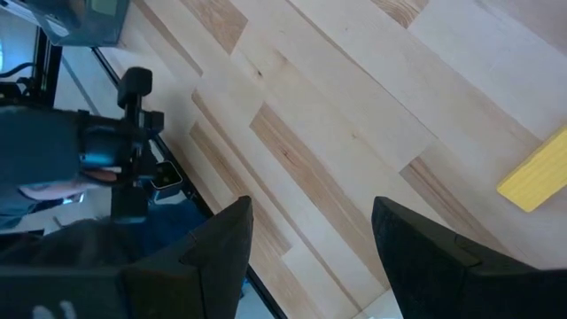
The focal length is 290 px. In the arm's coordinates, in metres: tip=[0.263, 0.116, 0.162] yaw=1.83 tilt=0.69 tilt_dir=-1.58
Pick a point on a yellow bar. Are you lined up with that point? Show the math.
Yellow bar: pixel (536, 181)
Where the gripper would land, going straight down: (425, 155)
Error right in the image ~ 0.072 m
Error up in the image ~ -0.009 m
Image right, in the arm's axes = (cos(yaw), sin(yaw)) = (cos(1.83), sin(1.83)) = (-0.256, 0.967)
Image up, in the arm's axes = (-sin(yaw), cos(yaw)) = (-0.967, -0.256)
Move = error right * image right + error up * image up = 0.072 * (-0.256, 0.967) + (-0.009) * (-0.967, -0.256) = (-0.010, 0.072) m
Goal = tip + move = (0.263, 0.116) + (-0.010, 0.072) = (0.253, 0.188) m
Length of the move = sqrt((-0.010)**2 + 0.072**2) = 0.073 m
Lined up (within 0.02 m)? 0.073 >= 0.02, so no
